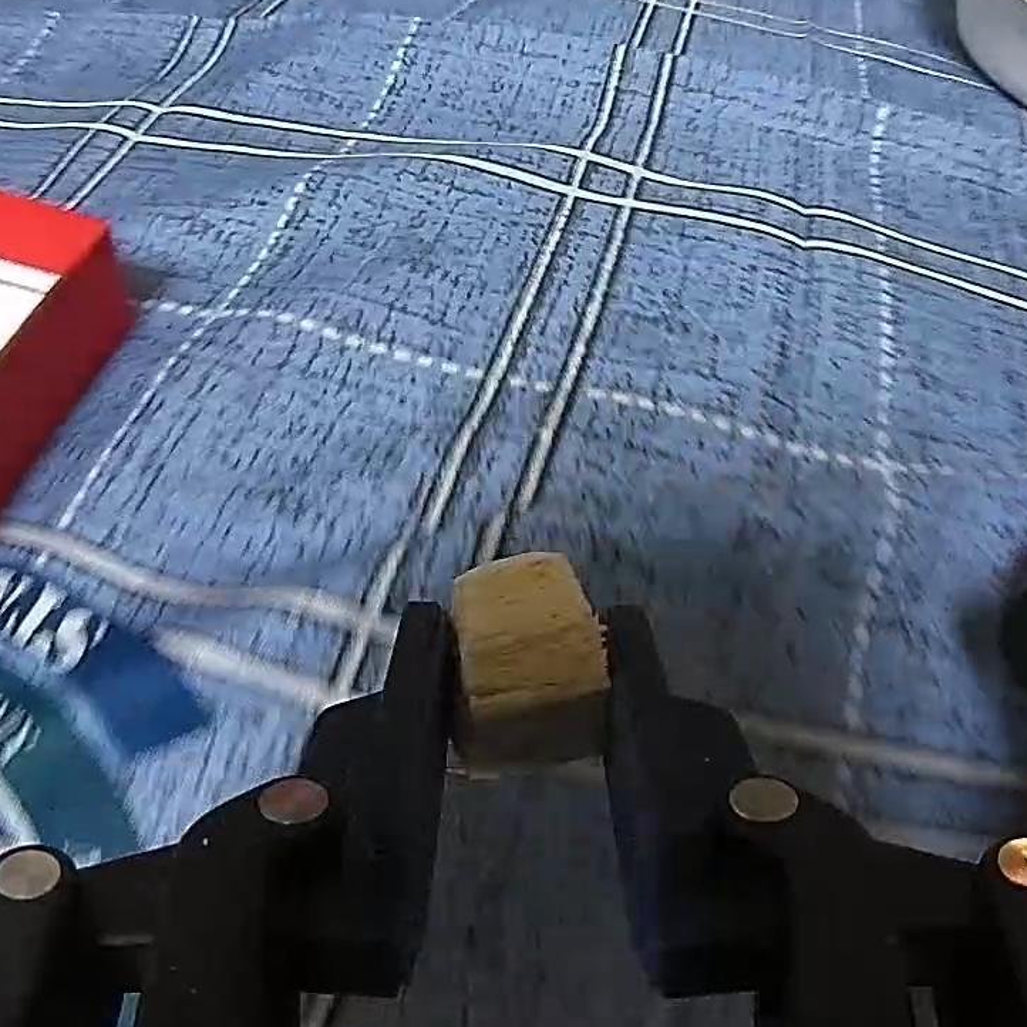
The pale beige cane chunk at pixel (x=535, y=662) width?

0.7 inches.

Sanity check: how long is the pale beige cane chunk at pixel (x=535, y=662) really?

1.1 inches.

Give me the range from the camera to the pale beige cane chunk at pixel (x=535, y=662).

4.1 inches.

